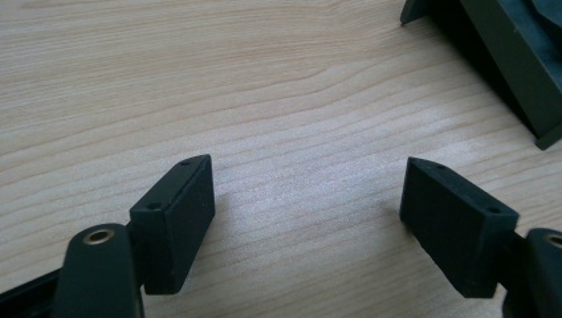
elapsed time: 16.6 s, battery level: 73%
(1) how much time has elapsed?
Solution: 16.6 s
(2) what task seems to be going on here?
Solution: nothing clear, the gripper is just open and empty
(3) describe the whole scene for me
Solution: an open gripper with two dark fingers is held over a light surface with a wood grain. nothing is between the fingers. part of a dark, box-like object with a bluish inside shows in the top right corner.
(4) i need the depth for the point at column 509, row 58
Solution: 0.118 m
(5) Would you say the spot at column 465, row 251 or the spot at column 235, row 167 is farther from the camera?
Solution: The spot at column 235, row 167
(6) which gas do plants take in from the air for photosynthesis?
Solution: carbon dioxide
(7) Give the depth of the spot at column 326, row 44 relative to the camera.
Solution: 0.151 m
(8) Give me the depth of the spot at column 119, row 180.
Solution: 0.111 m
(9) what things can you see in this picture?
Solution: there's a pale wood-grain surface, two dark gripper fingers, and part of a dark box-like object in the top right corner.
